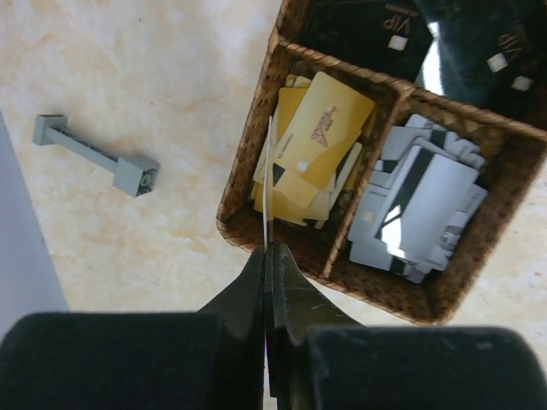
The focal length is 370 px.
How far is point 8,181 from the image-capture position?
0.461 metres

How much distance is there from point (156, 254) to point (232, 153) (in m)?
0.151

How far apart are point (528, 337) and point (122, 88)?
455mm

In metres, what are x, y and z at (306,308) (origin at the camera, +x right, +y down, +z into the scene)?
(0.008, 0.025, 0.088)

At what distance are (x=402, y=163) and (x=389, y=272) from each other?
0.101m

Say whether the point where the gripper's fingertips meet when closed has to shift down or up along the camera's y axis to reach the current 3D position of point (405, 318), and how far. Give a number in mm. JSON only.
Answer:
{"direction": "down", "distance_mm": 65}

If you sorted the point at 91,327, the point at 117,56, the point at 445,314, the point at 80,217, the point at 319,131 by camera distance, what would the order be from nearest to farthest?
the point at 91,327 → the point at 445,314 → the point at 319,131 → the point at 117,56 → the point at 80,217

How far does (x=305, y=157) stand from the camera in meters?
0.320

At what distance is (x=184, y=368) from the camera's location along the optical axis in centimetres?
3.1

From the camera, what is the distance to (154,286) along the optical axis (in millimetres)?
430

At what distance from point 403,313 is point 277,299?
21.3cm

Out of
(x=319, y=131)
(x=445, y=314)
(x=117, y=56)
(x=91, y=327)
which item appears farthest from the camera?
(x=117, y=56)

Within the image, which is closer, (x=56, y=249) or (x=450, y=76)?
(x=450, y=76)

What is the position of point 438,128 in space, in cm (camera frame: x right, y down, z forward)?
(13.2, -6.1, 29.4)

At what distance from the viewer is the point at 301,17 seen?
0.961 ft

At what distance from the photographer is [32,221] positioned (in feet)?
1.526

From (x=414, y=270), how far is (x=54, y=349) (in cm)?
32.7

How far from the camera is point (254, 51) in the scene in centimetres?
33.3

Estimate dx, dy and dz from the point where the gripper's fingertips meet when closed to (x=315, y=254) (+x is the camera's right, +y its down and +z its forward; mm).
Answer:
(37, 24, 172)

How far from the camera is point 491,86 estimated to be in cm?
27.6

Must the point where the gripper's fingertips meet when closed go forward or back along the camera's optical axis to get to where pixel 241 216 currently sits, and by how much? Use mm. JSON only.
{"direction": "forward", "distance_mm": 185}

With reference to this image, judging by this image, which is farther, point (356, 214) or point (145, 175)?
point (145, 175)

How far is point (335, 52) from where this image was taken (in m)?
0.302

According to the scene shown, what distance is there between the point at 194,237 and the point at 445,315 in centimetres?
25.2

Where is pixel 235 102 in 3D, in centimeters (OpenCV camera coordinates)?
(-3.6, -9.7, 35.0)

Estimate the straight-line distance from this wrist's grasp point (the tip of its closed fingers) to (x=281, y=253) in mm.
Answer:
10

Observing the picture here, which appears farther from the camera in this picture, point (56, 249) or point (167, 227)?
point (56, 249)
